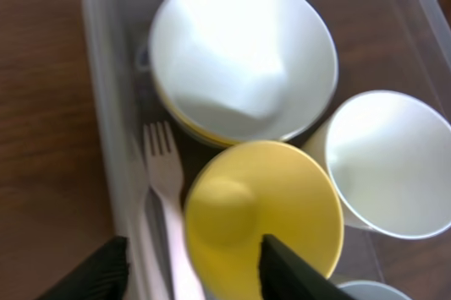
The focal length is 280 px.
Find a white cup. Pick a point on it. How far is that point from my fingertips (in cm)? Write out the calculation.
Where the fingertips would meet: at (184, 249), depth ≈ 9.5 cm
White cup: at (382, 147), depth ≈ 17.7 cm
Ahead = object depth − fingertip depth = 17.7 − 9.5 = 8.2 cm
Right of the fingertips ≈ 12.8 cm
Down from the fingertips ≈ -3.7 cm
Total distance = √(ahead² + right² + down²) = √(8.2² + 12.8² + (-3.7)²) = 15.6 cm
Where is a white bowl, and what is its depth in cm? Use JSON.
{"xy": [244, 58], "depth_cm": 22.0}
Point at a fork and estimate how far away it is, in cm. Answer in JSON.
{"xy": [165, 172], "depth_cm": 21.6}
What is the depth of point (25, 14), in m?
0.23
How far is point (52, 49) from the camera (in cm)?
23.1
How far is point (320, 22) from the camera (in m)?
0.18
